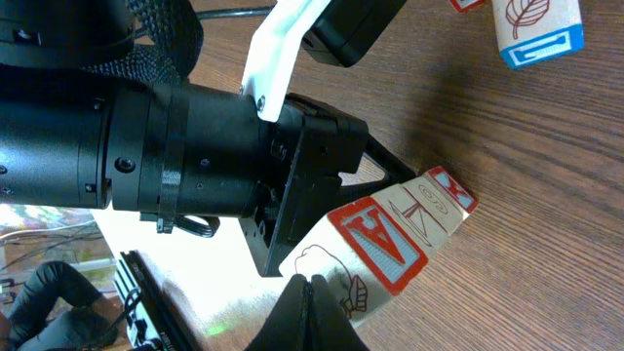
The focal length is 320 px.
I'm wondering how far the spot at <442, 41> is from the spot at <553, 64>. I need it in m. Around 0.062 m.
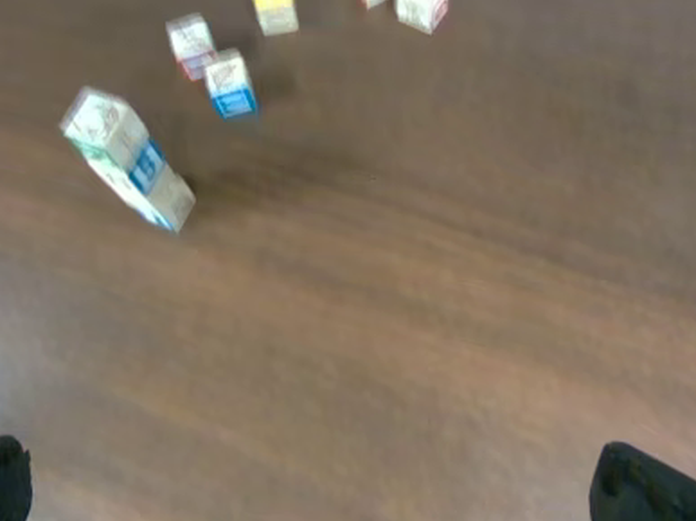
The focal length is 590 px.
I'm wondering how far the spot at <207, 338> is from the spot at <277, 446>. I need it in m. Around 0.088 m.
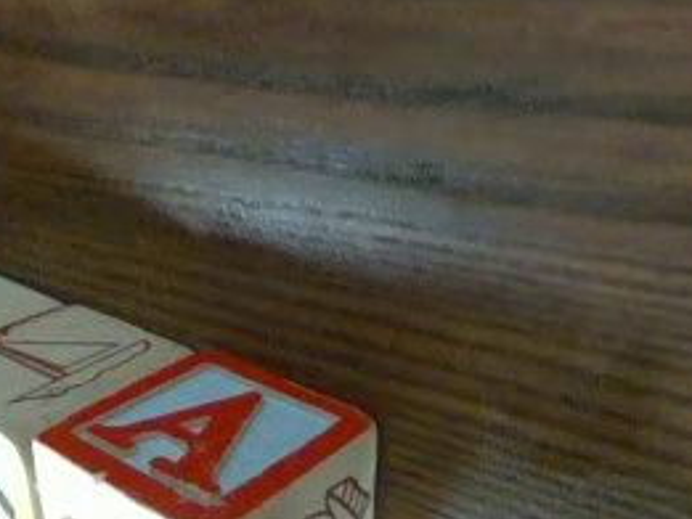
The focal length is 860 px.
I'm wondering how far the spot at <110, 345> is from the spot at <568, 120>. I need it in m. Around 0.071 m.
